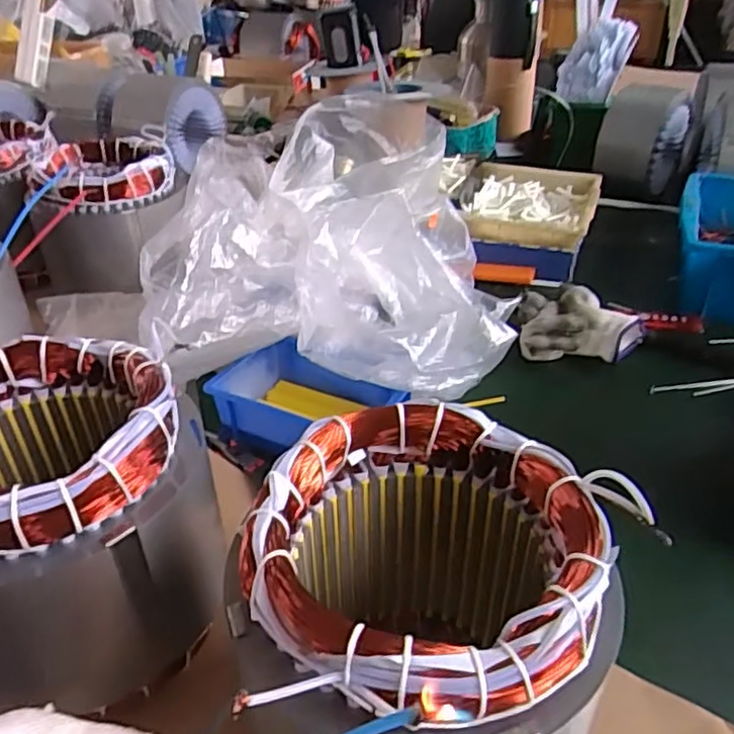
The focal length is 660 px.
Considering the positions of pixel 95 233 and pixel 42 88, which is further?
pixel 42 88

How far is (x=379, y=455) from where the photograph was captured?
31.7 cm

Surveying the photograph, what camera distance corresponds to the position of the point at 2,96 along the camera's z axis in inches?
44.09

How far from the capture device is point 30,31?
1075 mm

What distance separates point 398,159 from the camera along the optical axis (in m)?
0.647

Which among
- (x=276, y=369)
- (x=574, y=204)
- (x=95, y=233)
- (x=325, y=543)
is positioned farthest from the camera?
(x=574, y=204)

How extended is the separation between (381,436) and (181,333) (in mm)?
238

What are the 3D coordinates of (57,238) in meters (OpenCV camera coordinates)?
(-0.298, -0.124, 0.635)

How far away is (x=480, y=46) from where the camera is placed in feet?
4.371

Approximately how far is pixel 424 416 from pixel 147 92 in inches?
38.43

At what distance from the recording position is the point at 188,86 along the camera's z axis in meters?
1.054

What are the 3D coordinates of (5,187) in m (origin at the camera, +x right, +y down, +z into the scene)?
(-0.396, -0.197, 0.725)

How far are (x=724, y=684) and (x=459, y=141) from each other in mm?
890

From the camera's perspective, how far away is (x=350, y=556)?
1.015 feet

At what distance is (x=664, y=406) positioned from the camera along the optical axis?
1.892 ft

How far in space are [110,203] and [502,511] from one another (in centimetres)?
50.9

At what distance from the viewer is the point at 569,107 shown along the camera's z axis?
1.005m

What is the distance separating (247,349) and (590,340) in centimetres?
31.9

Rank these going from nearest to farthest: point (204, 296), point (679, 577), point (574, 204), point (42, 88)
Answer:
point (679, 577) < point (204, 296) < point (574, 204) < point (42, 88)

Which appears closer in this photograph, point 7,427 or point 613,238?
point 7,427

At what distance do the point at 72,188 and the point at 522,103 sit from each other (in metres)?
0.863

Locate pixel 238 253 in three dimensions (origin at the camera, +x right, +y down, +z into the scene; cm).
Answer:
(-10.2, -9.0, 52.1)
